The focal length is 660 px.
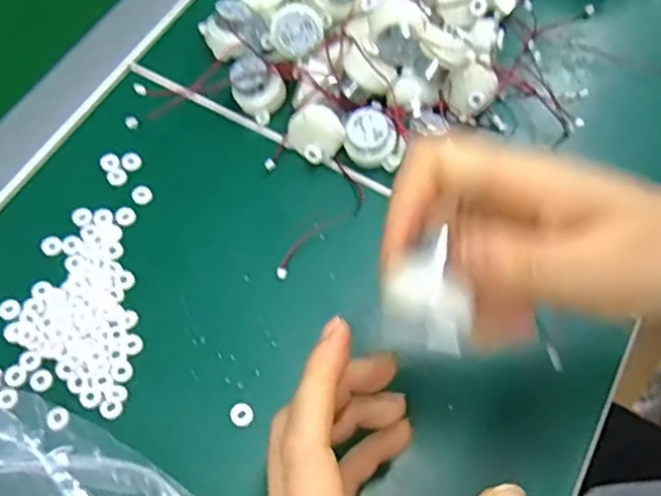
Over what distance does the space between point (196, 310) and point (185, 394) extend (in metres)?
0.05

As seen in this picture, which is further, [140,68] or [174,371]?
[140,68]

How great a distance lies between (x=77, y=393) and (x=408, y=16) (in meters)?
0.28

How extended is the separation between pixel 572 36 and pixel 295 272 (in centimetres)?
25.7

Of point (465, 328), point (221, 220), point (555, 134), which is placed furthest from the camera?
point (555, 134)

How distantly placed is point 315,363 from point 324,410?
0.02 metres

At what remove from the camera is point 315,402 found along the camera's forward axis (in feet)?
0.73

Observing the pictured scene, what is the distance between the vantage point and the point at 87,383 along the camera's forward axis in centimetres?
33.8

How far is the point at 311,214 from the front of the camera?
1.267 feet

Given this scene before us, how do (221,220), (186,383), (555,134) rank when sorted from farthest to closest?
(555,134) > (221,220) > (186,383)

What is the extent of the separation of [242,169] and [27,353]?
15.6cm

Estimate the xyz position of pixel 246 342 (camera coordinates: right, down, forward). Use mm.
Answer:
(-45, 50, 354)

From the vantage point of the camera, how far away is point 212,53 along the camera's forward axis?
0.43 metres

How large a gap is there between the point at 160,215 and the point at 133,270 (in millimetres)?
37

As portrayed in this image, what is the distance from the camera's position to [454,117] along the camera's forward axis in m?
0.42

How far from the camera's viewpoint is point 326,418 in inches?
8.80

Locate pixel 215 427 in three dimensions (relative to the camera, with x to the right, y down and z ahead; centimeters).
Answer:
(-5.7, 8.9, 33.2)

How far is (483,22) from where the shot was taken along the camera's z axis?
0.42 m

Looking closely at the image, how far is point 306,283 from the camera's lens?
37.0 cm

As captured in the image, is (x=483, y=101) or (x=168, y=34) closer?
(x=483, y=101)

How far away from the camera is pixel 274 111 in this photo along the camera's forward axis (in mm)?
413

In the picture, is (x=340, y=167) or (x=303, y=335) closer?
(x=303, y=335)

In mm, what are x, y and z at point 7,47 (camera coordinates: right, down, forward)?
(-373, -231, 750)
